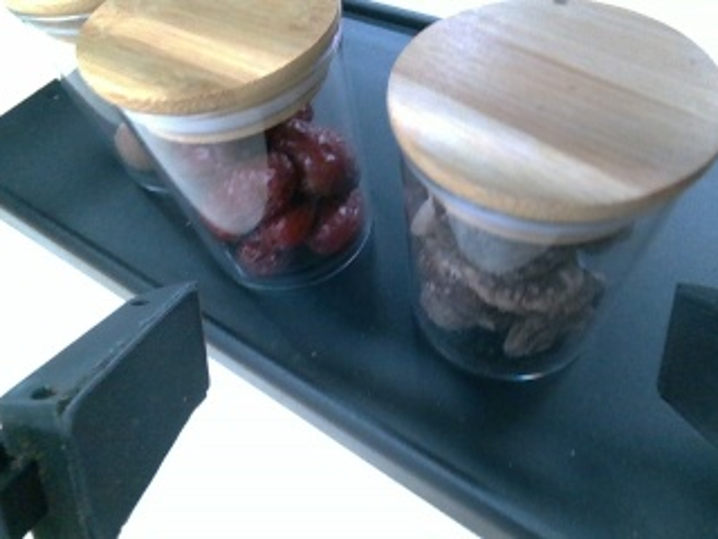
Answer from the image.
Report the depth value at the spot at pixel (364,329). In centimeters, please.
17.0 centimeters.

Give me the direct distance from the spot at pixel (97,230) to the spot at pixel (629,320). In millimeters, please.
210 millimeters.

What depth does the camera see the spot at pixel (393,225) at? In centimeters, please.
19.4 centimeters.

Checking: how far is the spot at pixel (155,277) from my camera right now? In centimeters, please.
19.5 centimeters.

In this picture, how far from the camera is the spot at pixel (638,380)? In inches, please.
5.8 inches.

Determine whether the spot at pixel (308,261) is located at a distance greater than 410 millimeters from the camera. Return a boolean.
False

